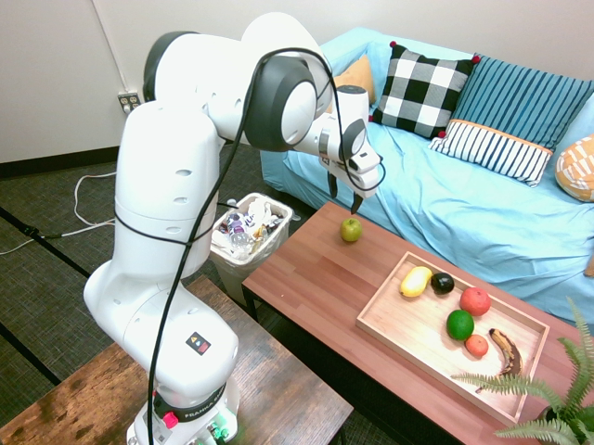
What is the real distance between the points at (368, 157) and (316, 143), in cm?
15.9
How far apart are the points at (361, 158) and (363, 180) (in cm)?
5.2
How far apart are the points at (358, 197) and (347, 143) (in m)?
0.235
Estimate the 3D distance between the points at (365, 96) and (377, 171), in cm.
18.2
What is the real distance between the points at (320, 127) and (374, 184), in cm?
22.0
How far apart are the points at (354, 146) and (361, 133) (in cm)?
3.5
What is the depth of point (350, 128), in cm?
76.8
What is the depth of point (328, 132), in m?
0.774
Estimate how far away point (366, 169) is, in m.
0.873
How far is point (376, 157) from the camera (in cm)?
88.5
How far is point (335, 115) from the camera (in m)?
0.784
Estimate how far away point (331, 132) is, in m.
0.770
